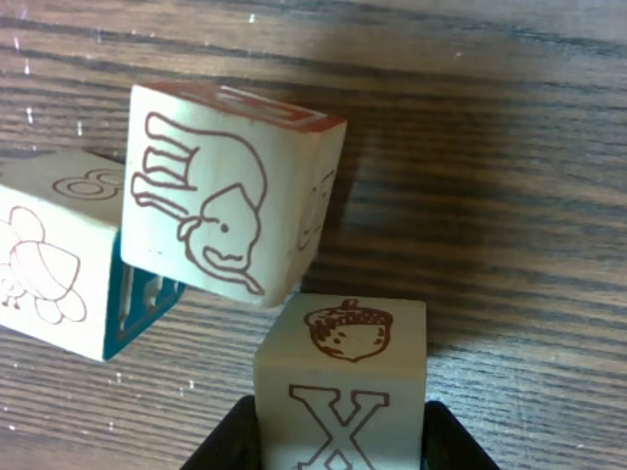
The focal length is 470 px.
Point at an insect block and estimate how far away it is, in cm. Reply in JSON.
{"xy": [29, 262], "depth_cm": 8.4}
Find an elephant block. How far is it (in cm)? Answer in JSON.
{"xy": [230, 190], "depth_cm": 7.2}
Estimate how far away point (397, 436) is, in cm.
8.2
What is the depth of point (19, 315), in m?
0.089
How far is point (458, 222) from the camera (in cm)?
9.9
